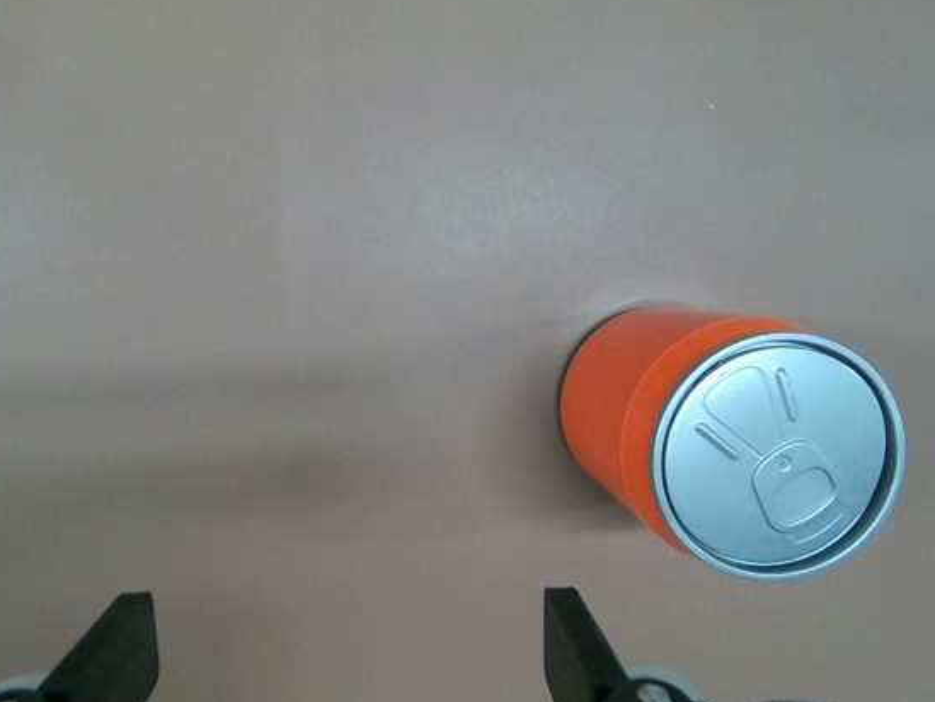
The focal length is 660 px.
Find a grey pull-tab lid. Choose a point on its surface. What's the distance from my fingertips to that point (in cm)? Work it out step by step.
Where the fingertips would meet: at (350, 598), depth: about 16.4 cm
Grey pull-tab lid: at (782, 437), depth: about 42.2 cm
Ahead = object depth - fingertip depth = 42.2 - 16.4 = 25.8 cm
Right of the fingertips: about 26.1 cm
Down from the fingertips: about -0.9 cm
Total distance = sqrt(ahead^2 + right^2 + down^2) = sqrt(25.8^2 + 26.1^2 + (-0.9)^2) = 36.7 cm
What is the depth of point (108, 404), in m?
0.626
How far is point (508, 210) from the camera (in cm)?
60.7
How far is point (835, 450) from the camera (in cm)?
42.4
